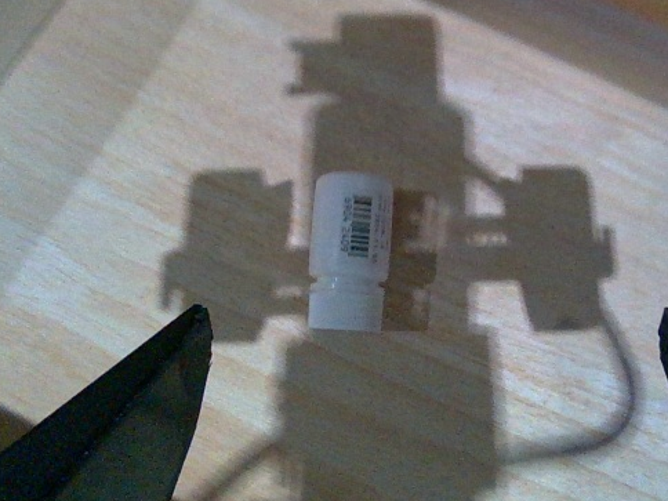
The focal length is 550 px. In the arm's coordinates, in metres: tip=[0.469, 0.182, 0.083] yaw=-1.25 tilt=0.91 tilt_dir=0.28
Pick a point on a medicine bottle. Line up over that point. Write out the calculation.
Medicine bottle: at (348, 251)
Where the gripper would land: (387, 377)
Error right in the picture: about -0.016 m
Error up in the picture: about 0.040 m
Picture right, in the arm's axes = (cos(yaw), sin(yaw)) = (cos(-1.25), sin(-1.25)) = (0.315, -0.949)
Picture up, in the arm's axes = (-sin(yaw), cos(yaw)) = (0.949, 0.315)
Move = error right * picture right + error up * picture up = -0.016 * (0.315, -0.949) + 0.040 * (0.949, 0.315) = (0.033, 0.028) m
Target = tip + move = (0.469, 0.182) + (0.033, 0.028) = (0.502, 0.210) m
Length of the move = sqrt(0.033^2 + 0.028^2) = 0.043 m
Lined up to begin with (within 0.02 m)? 0.043 >= 0.02, so no
